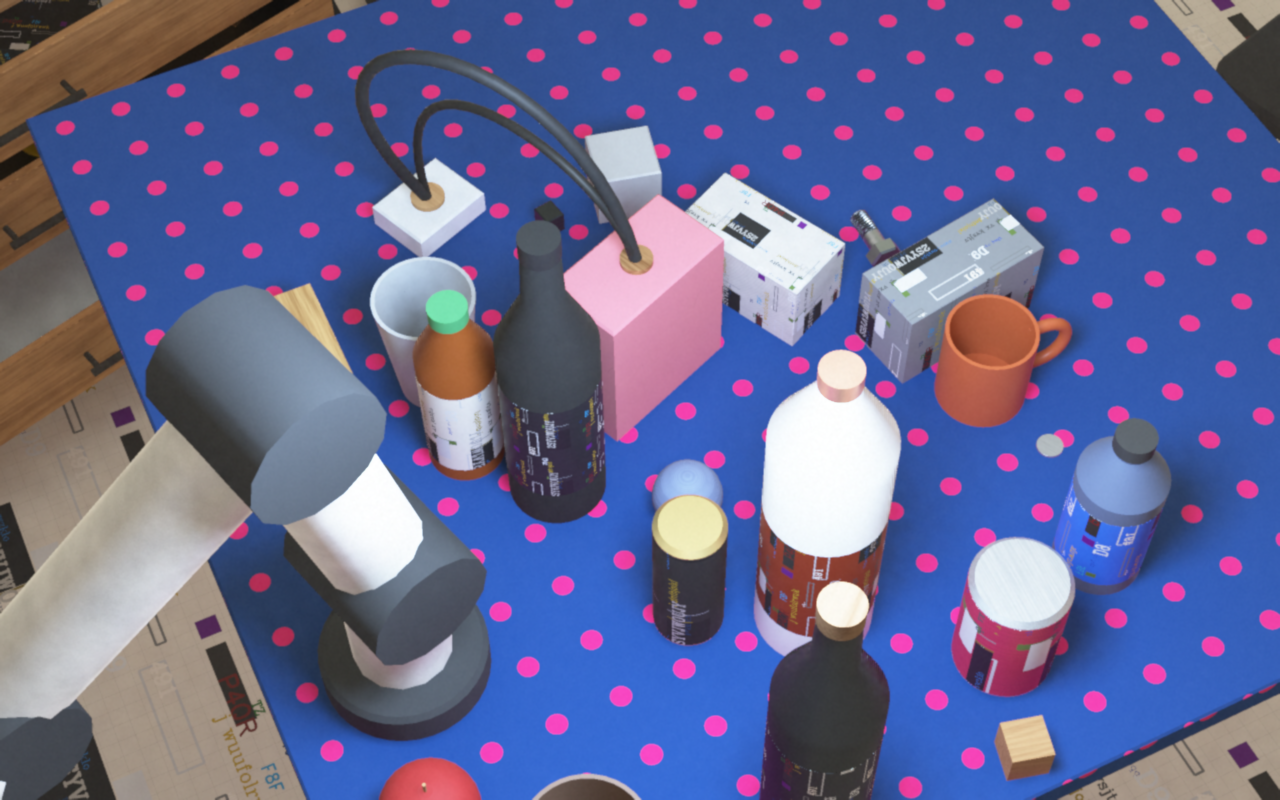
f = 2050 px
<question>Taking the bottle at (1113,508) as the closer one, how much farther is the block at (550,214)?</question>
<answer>~0.28 metres.</answer>
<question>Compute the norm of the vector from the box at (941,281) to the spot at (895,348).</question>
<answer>~0.07 metres.</answer>
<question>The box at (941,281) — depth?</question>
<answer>~1.61 metres.</answer>
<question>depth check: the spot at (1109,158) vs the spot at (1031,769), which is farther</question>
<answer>The spot at (1109,158).</answer>
